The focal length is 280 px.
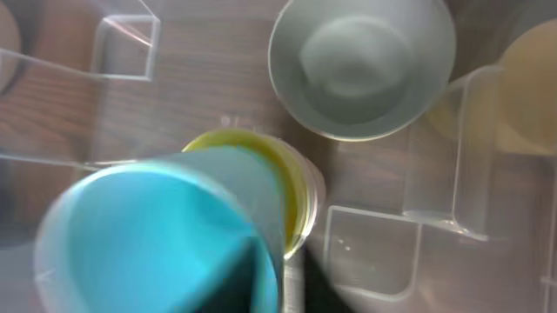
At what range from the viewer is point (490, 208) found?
22.4 centimetres

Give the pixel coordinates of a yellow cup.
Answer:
(296,182)

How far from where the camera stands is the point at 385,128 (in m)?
0.186

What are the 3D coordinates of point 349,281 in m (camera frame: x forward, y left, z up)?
(0.244, -0.064, -0.110)

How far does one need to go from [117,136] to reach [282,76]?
207 mm

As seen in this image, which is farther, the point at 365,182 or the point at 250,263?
the point at 365,182

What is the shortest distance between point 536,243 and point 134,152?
37.0 cm

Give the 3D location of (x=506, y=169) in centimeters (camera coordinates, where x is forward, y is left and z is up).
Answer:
(22.4, -18.5, -1.1)

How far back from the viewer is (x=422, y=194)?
23.6 cm

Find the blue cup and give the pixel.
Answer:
[157, 235]

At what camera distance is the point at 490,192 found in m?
0.225

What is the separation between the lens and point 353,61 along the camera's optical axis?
233 millimetres

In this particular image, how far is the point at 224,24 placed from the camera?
11.27 inches

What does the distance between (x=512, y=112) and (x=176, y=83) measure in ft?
0.906

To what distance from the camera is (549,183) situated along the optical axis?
217 millimetres

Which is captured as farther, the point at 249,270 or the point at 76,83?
the point at 76,83

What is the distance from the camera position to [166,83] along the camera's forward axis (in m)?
0.298

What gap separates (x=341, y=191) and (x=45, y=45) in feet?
1.290

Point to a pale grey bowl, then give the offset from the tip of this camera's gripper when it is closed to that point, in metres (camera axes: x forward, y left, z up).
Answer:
(361, 64), offset (0.136, -0.070, 0.109)
